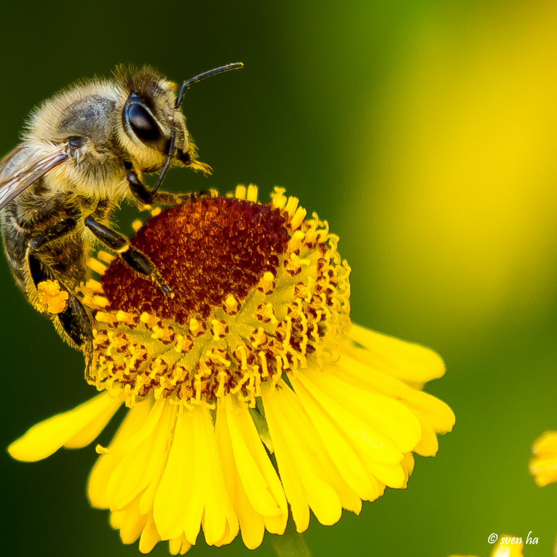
* **grip width for the yellow flower at pixel column 242, row 382:** 2.0cm.
